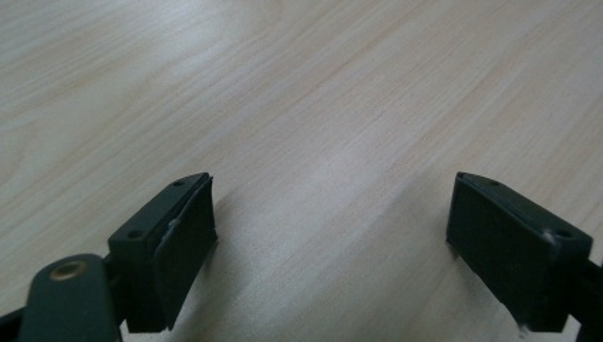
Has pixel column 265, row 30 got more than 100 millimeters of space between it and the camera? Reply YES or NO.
YES

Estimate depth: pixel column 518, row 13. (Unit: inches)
6.1

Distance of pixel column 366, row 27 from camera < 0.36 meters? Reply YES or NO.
YES

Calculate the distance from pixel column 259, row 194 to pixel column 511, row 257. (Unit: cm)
7.8

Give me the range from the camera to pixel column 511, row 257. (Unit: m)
0.069

